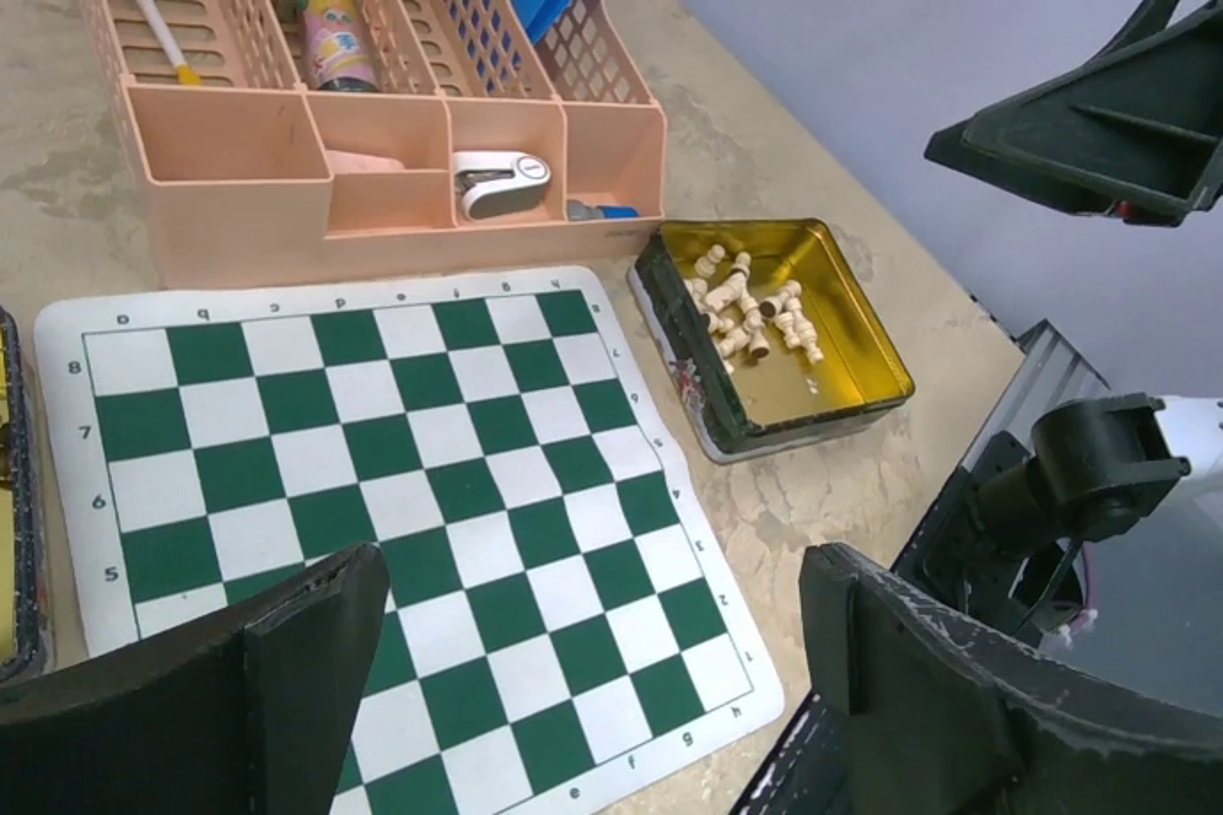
> Give me the width of the stapler at 502,178, please.
about 5.9 centimeters
> Estimate the distance from the camera to the pale tan pawn at 727,293.
about 58.4 centimeters
> Distance of the board at 408,415 from the lens?
about 44.4 centimeters
